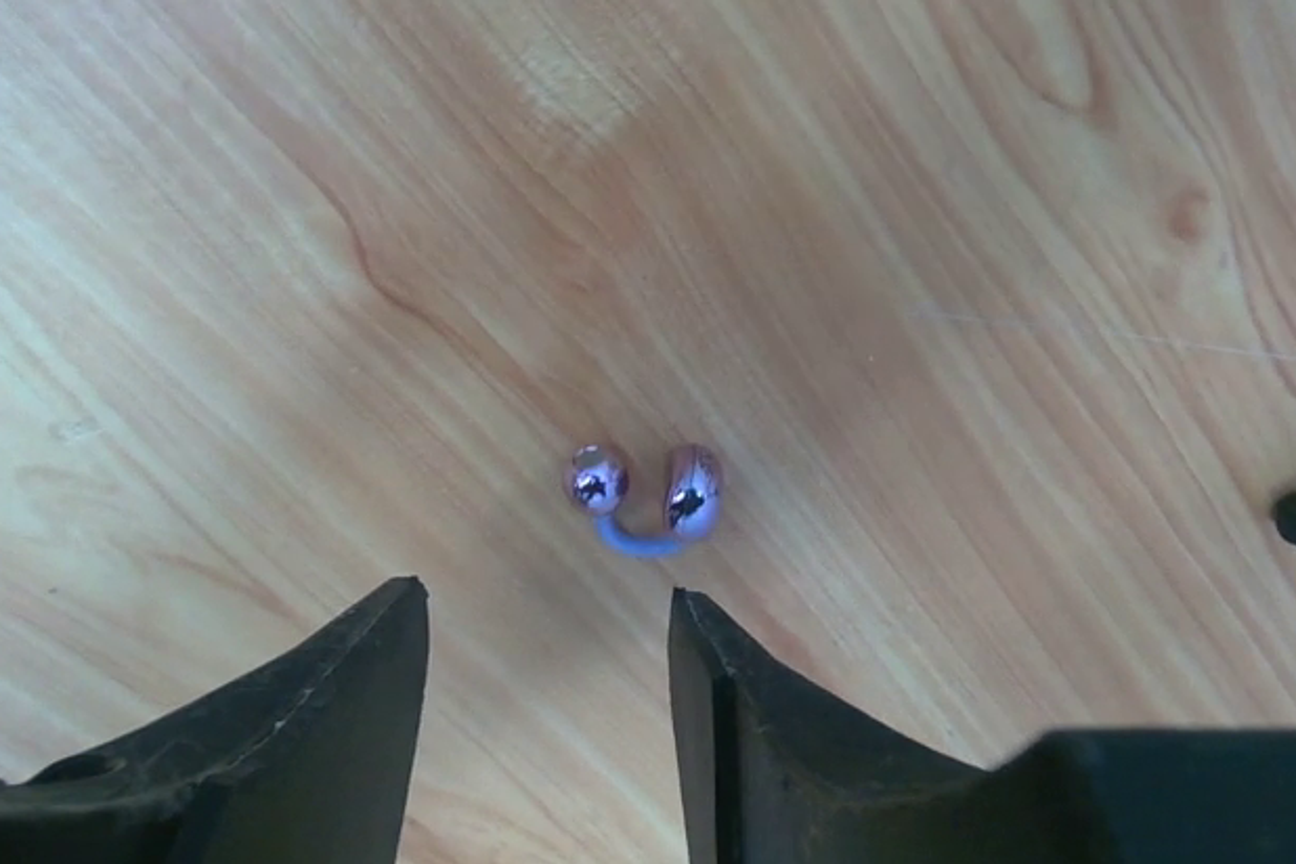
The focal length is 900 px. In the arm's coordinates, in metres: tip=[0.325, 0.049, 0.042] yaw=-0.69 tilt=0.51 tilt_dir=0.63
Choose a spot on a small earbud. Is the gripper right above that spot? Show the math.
Small earbud: at (598, 483)
Spot straight below the gripper: (530, 528)
Gap right in the image ≈ 0.014 m
Gap up in the image ≈ 0.009 m
Image right, in the arm's axes = (cos(yaw), sin(yaw)) = (cos(-0.69), sin(-0.69)) = (0.771, -0.637)
Image up, in the arm's axes = (-sin(yaw), cos(yaw)) = (0.637, 0.771)
Move = gap right × image right + gap up × image up = 0.014 × (0.771, -0.637) + 0.009 × (0.637, 0.771) = (0.017, -0.002) m
Target = tip + move = (0.325, 0.049) + (0.017, -0.002) = (0.342, 0.047) m
Distance to move = √(0.017² + (-0.002)²) = 0.017 m
Lined up (within 0.02 m)? 0.017 < 0.02, so yes
